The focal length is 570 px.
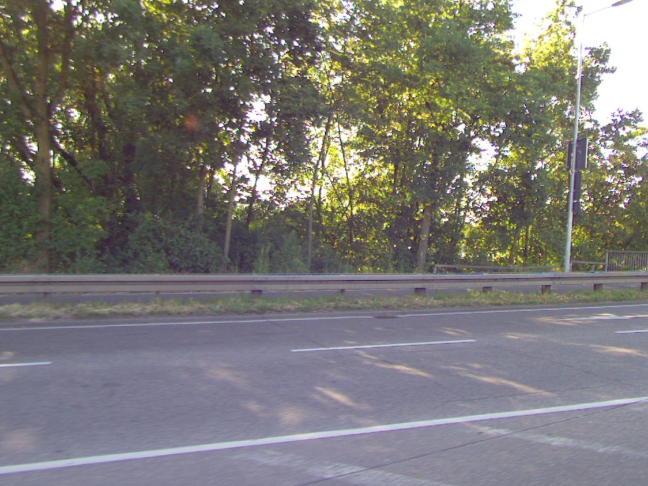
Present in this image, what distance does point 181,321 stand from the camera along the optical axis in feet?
33.8

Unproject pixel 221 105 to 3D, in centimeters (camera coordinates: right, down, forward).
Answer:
(-230, -298, 1286)

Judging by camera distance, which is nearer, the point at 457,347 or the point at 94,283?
the point at 457,347

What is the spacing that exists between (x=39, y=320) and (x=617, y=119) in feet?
63.1

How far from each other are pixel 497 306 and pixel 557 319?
2181mm

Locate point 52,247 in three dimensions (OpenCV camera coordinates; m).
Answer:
(-6.64, 0.10, 14.18)

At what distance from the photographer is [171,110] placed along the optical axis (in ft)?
41.4

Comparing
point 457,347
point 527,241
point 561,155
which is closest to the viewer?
point 457,347

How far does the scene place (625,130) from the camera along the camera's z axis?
20646mm

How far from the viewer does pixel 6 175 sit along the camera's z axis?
513 inches

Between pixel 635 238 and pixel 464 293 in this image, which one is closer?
pixel 464 293

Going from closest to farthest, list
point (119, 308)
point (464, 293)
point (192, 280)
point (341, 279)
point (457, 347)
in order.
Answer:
point (457, 347) < point (119, 308) < point (192, 280) < point (341, 279) < point (464, 293)

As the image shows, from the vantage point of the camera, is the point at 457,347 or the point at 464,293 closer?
the point at 457,347

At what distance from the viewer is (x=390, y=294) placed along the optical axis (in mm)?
13036

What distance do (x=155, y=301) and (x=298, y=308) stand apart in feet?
9.18

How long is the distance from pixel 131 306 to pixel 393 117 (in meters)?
10.4

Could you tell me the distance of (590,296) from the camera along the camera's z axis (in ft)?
48.2

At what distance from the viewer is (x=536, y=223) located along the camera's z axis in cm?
2052

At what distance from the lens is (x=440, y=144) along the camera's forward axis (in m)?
16.6

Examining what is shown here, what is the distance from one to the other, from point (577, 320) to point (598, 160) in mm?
14995

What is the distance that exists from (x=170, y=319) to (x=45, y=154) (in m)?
5.98

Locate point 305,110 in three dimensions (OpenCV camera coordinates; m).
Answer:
(-0.40, -2.88, 12.89)

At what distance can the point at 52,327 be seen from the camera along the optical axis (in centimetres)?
947
